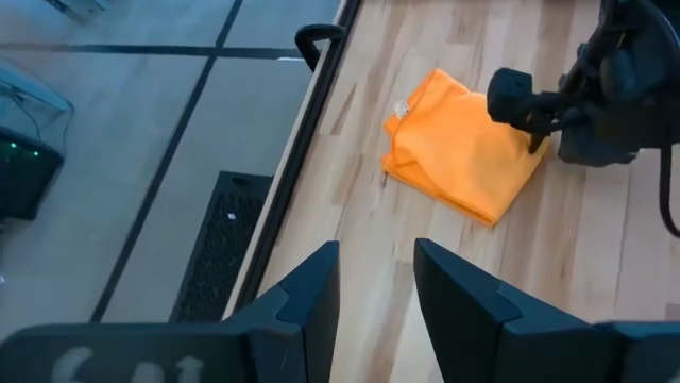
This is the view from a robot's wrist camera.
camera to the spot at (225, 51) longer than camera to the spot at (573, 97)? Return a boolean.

true

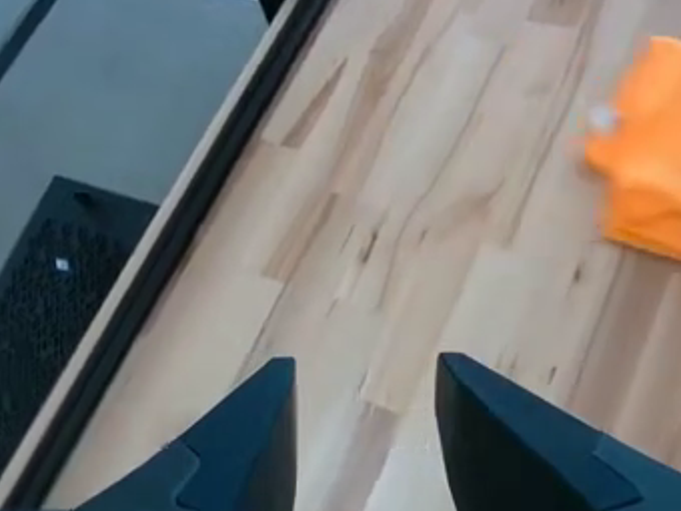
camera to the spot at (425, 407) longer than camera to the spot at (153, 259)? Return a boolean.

false

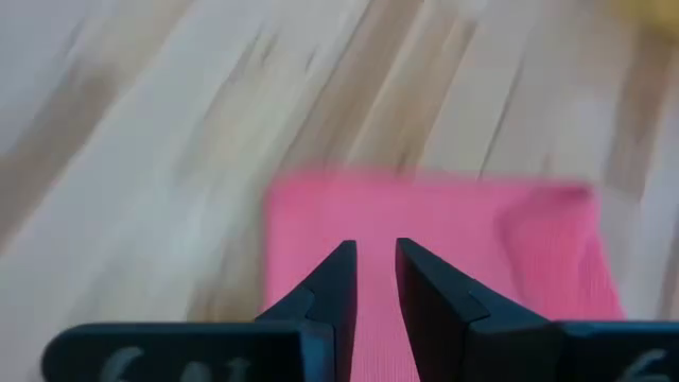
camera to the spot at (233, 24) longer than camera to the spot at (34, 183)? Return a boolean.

true

